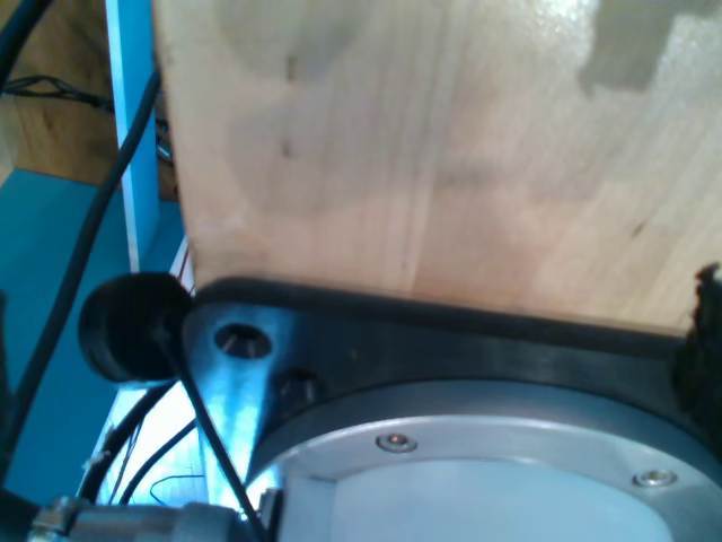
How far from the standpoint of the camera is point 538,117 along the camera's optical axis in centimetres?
9.7

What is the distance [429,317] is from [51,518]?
94mm

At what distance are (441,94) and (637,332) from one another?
0.062 meters

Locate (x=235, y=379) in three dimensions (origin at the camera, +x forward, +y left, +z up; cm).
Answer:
(14.5, 2.6, -2.2)

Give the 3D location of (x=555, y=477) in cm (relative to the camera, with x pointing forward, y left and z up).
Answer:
(13.9, -4.0, -4.0)

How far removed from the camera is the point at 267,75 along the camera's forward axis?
0.096 metres

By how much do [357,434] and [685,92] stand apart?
0.285ft

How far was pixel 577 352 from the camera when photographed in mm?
127

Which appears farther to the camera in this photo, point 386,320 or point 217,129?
point 386,320

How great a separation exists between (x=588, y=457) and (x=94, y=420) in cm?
113.9

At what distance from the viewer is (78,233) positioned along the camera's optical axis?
1318 mm

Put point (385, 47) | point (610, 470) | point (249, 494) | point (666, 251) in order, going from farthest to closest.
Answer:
point (249, 494) > point (610, 470) > point (666, 251) > point (385, 47)

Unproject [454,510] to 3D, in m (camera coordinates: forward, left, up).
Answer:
(0.133, -0.018, -0.045)

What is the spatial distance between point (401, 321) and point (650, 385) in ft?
0.161

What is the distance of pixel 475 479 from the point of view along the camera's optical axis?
0.137 metres

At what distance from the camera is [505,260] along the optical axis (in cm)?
11.8

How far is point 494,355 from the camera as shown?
0.426ft

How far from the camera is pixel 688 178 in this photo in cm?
10.2

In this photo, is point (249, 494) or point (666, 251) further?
point (249, 494)

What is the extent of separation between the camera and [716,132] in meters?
0.096

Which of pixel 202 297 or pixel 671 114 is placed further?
pixel 202 297

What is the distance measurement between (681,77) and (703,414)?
0.234 feet

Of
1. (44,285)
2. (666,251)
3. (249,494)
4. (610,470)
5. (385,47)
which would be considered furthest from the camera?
(44,285)
